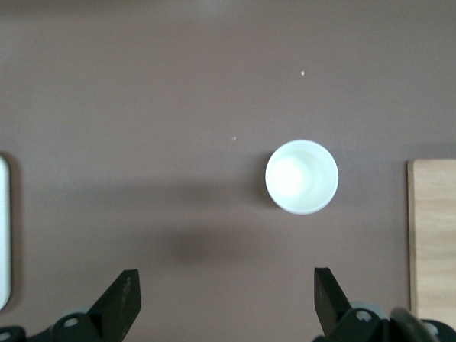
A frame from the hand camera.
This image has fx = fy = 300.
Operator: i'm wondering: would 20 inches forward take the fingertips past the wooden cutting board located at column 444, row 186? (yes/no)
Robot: yes
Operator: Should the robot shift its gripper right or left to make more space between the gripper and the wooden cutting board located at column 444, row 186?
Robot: left
